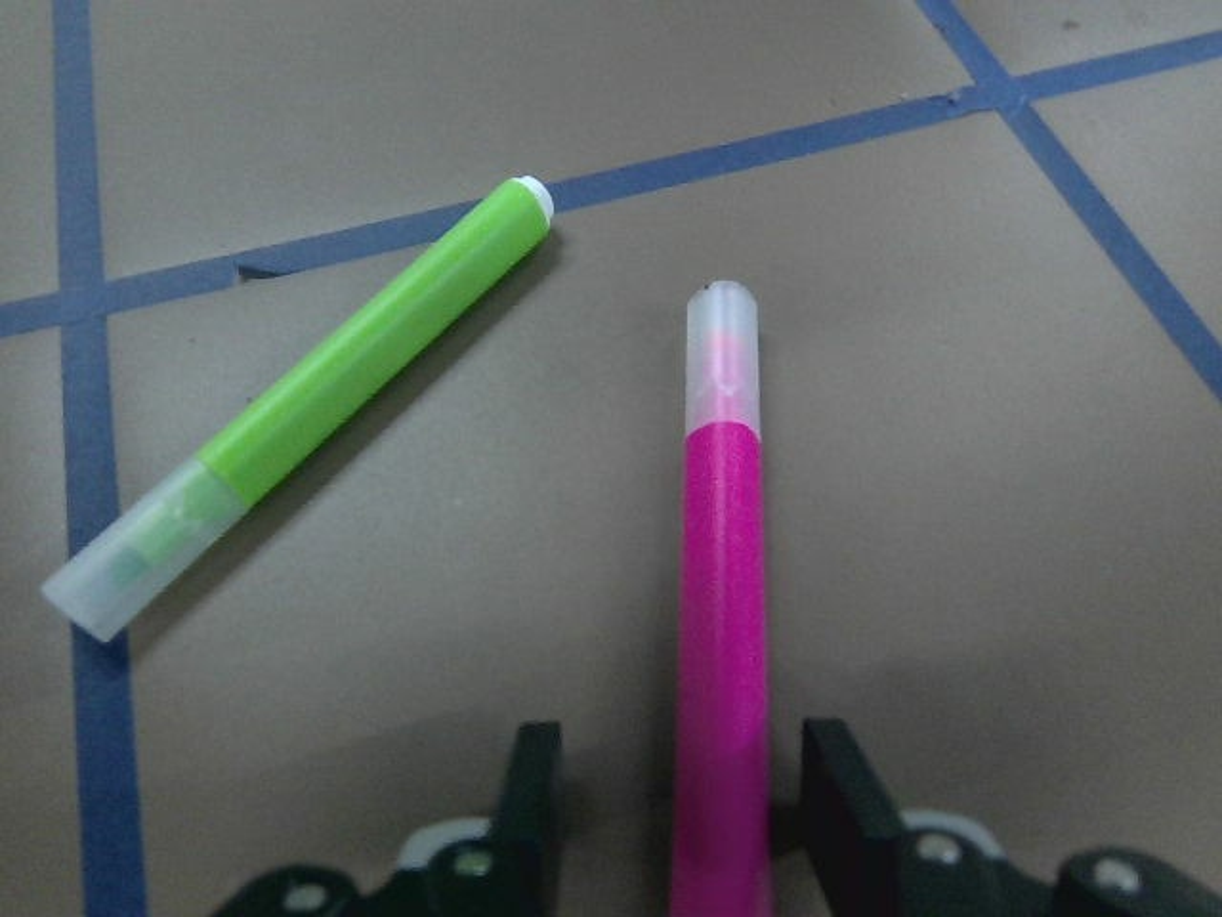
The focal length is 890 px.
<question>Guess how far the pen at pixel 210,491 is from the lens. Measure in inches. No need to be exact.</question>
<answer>About 7in.</answer>
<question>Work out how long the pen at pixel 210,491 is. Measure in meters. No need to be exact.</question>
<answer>About 0.13m.</answer>
